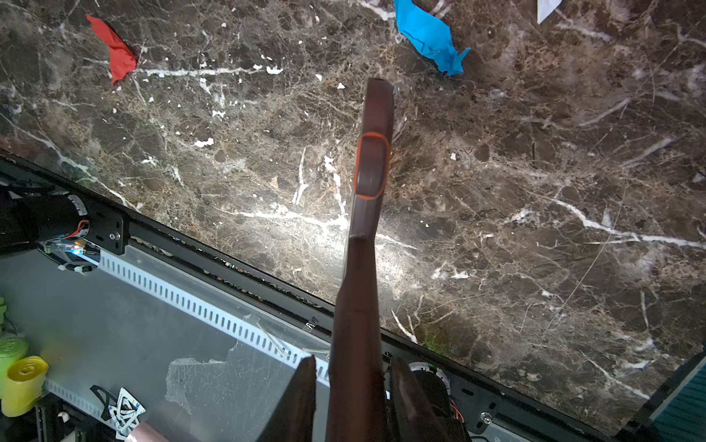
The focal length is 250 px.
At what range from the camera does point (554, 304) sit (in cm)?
29.1

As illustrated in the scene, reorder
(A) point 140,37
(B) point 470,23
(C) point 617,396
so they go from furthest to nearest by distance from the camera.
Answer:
(A) point 140,37, (C) point 617,396, (B) point 470,23

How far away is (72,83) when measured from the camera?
365mm

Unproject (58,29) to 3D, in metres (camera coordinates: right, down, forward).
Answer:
(-0.409, -0.264, 0.349)

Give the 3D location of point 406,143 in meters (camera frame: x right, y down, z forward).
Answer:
(0.066, -0.093, 0.286)

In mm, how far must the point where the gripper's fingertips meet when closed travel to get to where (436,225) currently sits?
238

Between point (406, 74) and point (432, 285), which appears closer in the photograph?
point (406, 74)

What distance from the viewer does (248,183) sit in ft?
1.121

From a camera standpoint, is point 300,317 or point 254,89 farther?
point 300,317

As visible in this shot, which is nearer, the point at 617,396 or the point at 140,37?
the point at 617,396

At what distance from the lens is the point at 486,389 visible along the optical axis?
0.334 metres

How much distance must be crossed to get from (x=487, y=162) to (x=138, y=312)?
0.596m

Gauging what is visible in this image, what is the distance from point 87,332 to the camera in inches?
19.30

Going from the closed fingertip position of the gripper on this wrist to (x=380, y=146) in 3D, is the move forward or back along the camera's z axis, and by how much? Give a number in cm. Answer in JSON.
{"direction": "forward", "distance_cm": 2.9}

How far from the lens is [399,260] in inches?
12.61

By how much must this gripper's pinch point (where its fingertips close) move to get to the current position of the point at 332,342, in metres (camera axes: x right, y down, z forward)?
(-0.006, -0.009, 0.003)

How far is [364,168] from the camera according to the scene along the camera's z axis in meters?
0.124

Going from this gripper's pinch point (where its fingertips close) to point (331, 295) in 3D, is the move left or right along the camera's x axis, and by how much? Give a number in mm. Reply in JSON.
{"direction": "left", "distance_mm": 26}

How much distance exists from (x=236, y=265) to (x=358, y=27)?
0.336 metres

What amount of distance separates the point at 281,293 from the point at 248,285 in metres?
0.056

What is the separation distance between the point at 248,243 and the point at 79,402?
601 millimetres

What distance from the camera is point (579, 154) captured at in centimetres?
25.3

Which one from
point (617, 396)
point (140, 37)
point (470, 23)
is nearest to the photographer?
point (470, 23)

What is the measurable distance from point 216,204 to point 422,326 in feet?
1.102

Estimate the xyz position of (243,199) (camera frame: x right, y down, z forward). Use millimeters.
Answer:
(-149, -40, 348)

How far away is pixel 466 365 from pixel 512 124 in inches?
11.14

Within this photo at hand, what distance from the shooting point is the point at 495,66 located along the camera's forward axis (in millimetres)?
252
